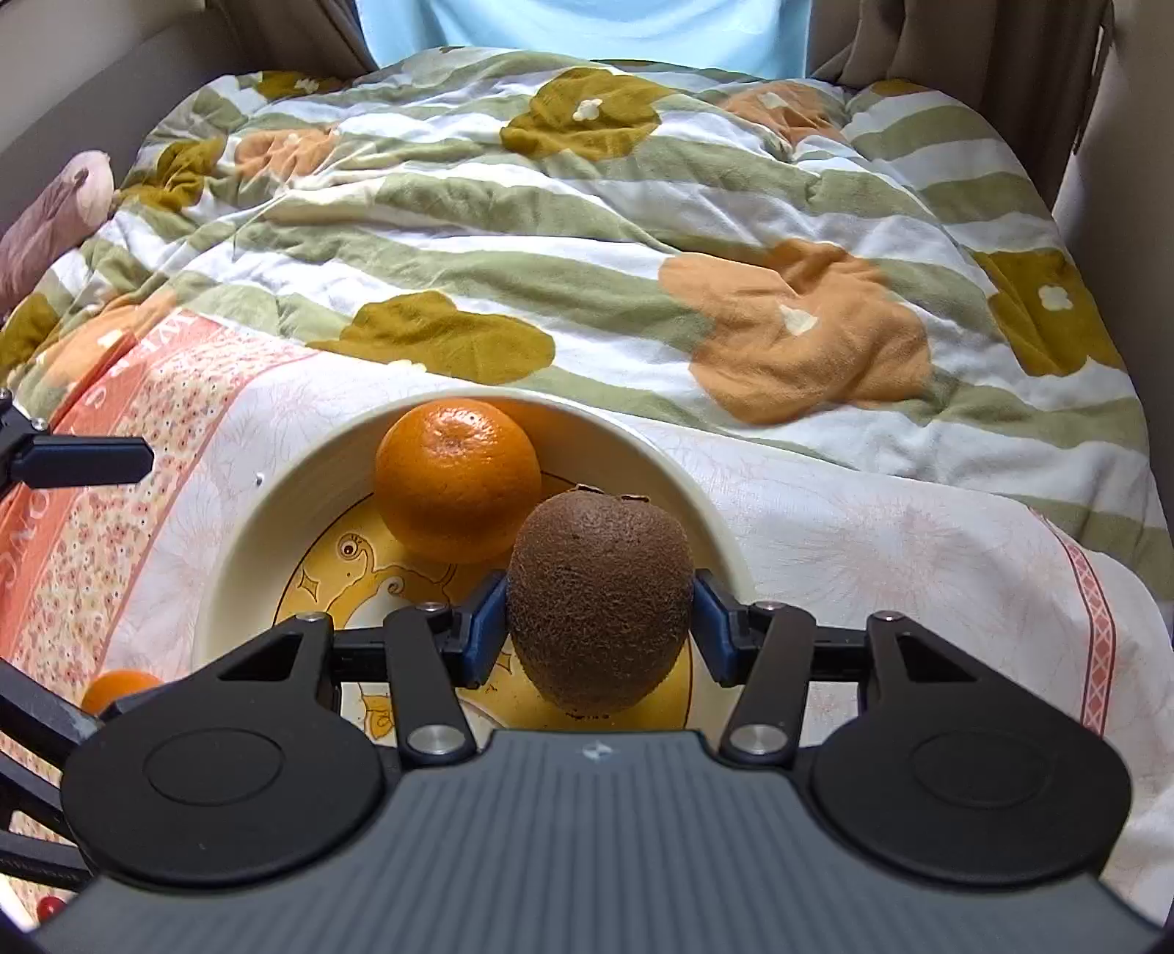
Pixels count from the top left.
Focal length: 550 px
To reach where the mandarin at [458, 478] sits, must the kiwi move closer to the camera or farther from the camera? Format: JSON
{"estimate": "farther"}
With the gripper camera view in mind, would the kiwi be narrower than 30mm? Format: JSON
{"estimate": false}
